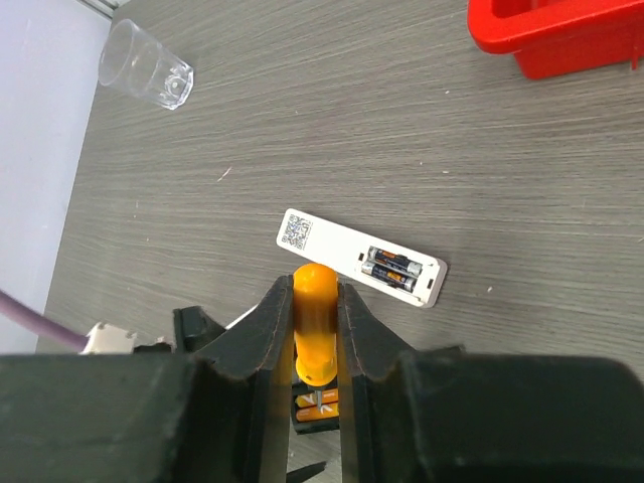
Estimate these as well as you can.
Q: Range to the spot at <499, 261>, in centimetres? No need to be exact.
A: 26cm
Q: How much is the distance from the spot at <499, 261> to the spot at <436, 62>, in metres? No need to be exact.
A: 0.16m
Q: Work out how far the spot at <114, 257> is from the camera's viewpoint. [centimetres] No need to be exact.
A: 56cm
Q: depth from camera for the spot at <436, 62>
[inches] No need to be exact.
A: 12in
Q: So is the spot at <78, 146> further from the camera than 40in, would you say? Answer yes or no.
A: no
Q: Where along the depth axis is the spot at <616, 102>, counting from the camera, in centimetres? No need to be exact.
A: 23cm
